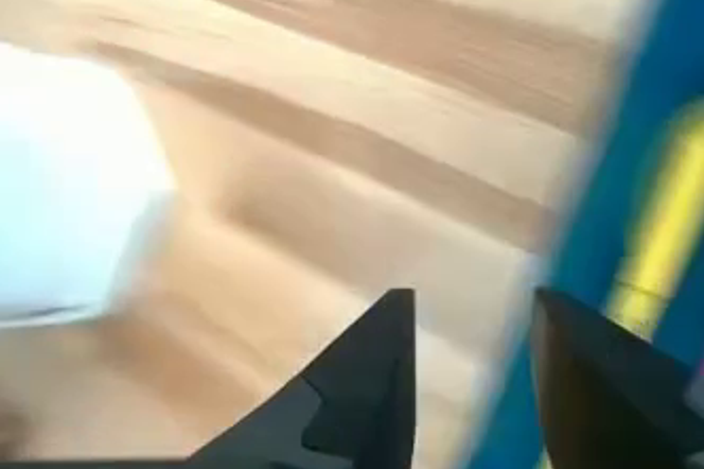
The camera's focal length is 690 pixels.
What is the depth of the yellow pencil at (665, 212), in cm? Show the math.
True size: about 2.0 cm
Opposite edges: (645, 205), (702, 226)
Apparent size = sqrt((702 - 645)^2 + (226 - 205)^2) = 61 px
Distance from the camera = focal length * true size / apparent size = 690 * 2.0 / 61 = 22.6 cm
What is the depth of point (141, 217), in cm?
30.4
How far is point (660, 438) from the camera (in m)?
0.063
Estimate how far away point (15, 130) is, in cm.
24.7
